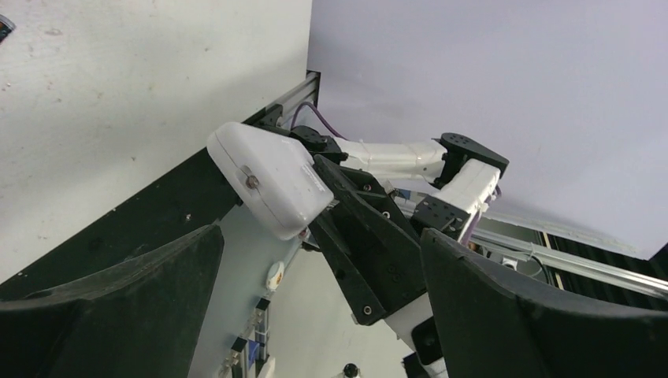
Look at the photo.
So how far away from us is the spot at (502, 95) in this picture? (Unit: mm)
728
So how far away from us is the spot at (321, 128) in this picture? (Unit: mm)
862
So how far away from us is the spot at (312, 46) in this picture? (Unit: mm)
765
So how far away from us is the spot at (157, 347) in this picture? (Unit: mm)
95
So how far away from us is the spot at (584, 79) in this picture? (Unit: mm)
676
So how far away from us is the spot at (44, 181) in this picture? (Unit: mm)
251
